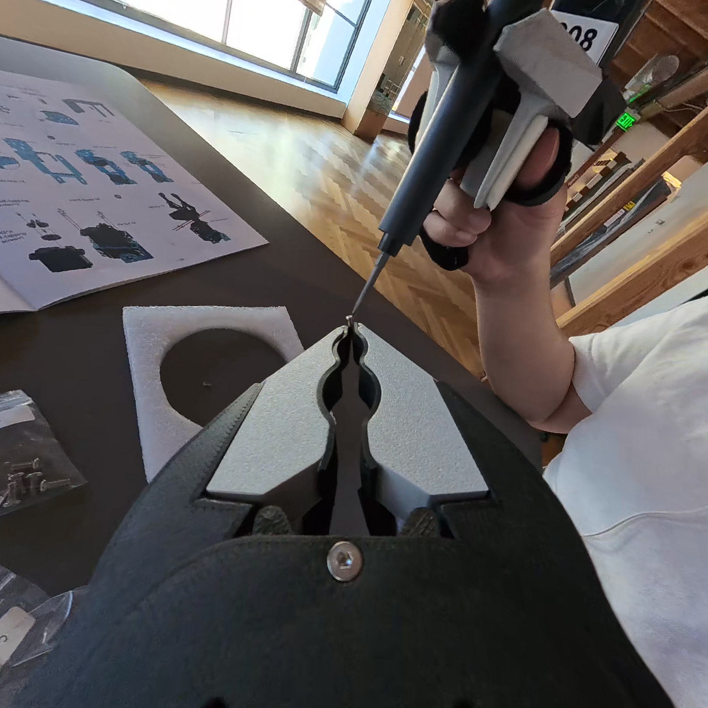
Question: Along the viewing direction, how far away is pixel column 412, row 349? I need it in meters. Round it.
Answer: 0.35m

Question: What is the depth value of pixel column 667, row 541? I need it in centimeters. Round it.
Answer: 18cm

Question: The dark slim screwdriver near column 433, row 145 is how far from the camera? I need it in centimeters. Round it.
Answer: 11cm

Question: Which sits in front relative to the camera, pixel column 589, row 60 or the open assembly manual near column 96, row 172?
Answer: pixel column 589, row 60

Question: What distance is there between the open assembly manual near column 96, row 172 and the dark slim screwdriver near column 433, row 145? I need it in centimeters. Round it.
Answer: 32cm

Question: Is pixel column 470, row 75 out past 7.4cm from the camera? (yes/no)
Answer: yes

